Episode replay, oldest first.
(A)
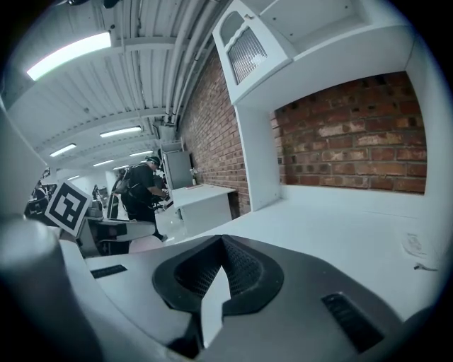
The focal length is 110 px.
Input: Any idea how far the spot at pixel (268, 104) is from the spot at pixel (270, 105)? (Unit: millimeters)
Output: The actual distance between the spot at pixel (268, 104) and the spot at pixel (270, 105) is close to 15mm.
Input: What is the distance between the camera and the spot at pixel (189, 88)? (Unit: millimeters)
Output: The spot at pixel (189, 88) has a depth from the camera of 1539mm.
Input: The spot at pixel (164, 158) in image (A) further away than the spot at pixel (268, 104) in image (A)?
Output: yes
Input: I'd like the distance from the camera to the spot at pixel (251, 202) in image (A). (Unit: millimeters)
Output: The spot at pixel (251, 202) in image (A) has a depth from the camera of 482mm.
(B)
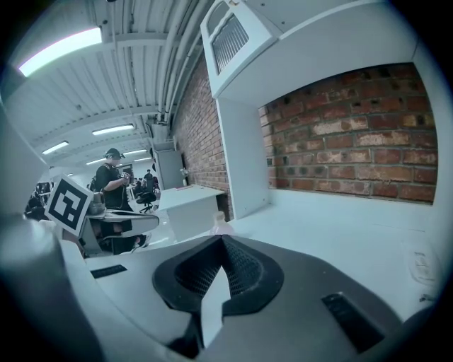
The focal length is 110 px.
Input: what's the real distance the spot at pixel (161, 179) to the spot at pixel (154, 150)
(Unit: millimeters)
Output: distance from the spot at pixel (161, 179) to the spot at pixel (154, 150) is roughly 848mm
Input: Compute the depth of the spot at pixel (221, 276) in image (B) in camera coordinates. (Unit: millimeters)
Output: Along the camera's viewing axis, the spot at pixel (221, 276) in image (B) is 196mm out.
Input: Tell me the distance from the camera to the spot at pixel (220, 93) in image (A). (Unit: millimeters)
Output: The depth at the spot at pixel (220, 93) in image (A) is 947mm.
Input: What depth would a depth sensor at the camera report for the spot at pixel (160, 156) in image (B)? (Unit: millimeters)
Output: The photo places the spot at pixel (160, 156) in image (B) at a depth of 1995mm.
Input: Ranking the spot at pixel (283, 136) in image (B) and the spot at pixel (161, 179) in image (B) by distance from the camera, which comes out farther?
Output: When the spot at pixel (283, 136) in image (B) and the spot at pixel (161, 179) in image (B) are compared by camera distance, the farther is the spot at pixel (161, 179) in image (B).
